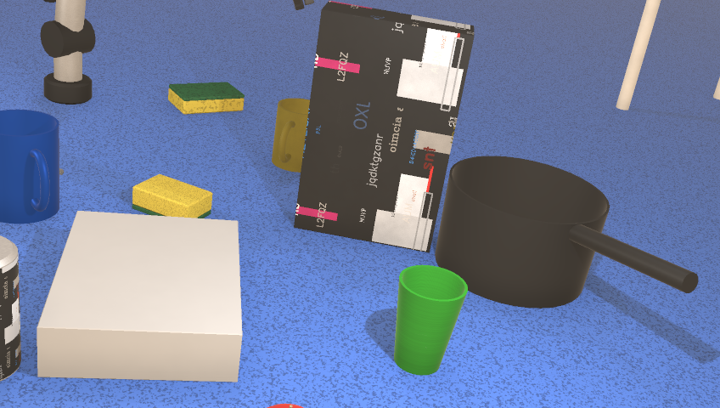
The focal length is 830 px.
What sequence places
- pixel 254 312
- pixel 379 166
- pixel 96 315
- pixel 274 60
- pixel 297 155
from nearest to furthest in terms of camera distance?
pixel 96 315 < pixel 254 312 < pixel 379 166 < pixel 297 155 < pixel 274 60

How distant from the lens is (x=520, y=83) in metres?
1.919

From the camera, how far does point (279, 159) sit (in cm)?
126.0

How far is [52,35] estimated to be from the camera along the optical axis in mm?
1333

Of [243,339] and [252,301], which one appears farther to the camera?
[252,301]

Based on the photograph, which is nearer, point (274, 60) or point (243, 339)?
point (243, 339)

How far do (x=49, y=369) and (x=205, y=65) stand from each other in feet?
3.377

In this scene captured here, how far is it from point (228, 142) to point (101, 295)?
1.885 feet

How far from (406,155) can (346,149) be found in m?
0.075

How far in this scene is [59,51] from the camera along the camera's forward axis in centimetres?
133.4

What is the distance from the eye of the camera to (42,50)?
1616 millimetres

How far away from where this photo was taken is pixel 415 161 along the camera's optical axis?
1034mm

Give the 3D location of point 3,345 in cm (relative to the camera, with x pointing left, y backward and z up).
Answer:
(30.9, -72.1, -12.3)

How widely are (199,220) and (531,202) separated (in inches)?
18.13

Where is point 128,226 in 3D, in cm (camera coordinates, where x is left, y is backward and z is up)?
(25.5, -91.5, -2.5)

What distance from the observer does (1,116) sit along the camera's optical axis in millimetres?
1011

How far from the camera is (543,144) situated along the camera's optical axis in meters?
1.552
